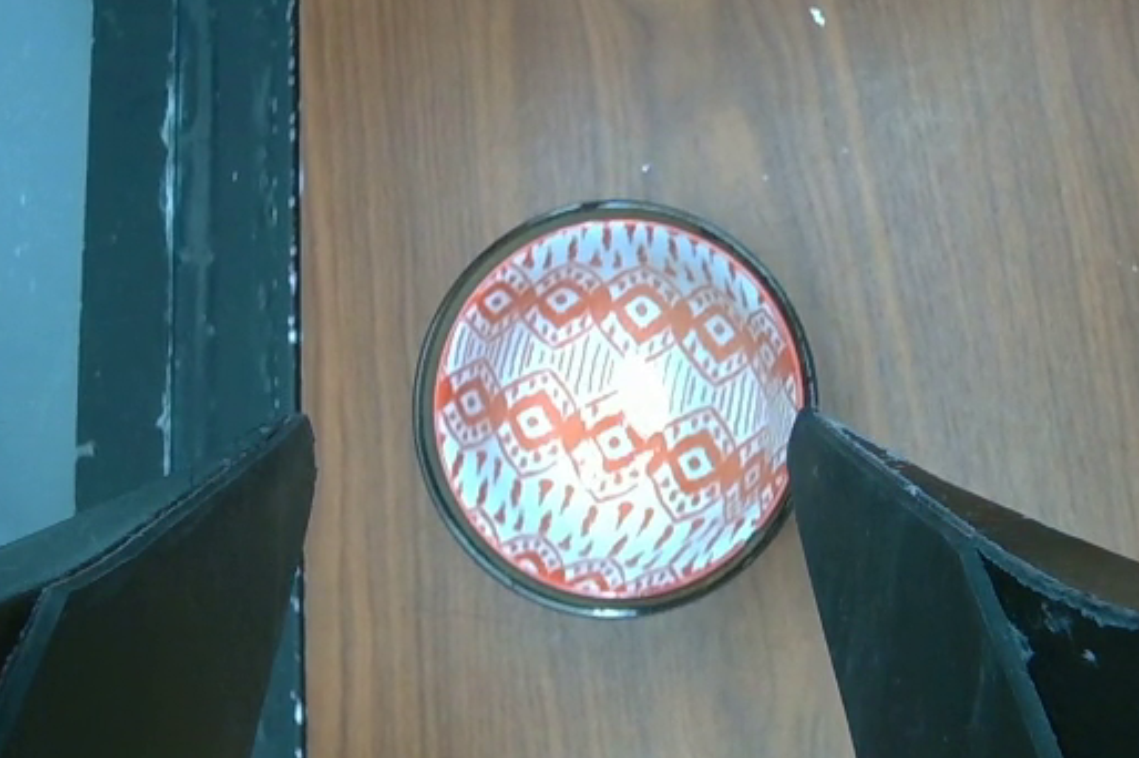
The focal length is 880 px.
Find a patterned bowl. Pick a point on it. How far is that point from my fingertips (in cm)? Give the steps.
Where the fingertips would meet: pixel (547, 433), depth ≈ 14.9 cm
Patterned bowl: pixel (614, 380), depth ≈ 32.0 cm
Forward = object depth - fingertip depth = 32.0 - 14.9 = 17.1 cm
Right of the fingertips ≈ 2.3 cm
Down from the fingertips ≈ 0.1 cm
Distance = √(forward² + right² + down²) = √(17.1² + 2.3² + 0.1²) = 17.3 cm
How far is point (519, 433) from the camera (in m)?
0.314
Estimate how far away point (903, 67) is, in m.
0.328
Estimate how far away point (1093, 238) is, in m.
0.302
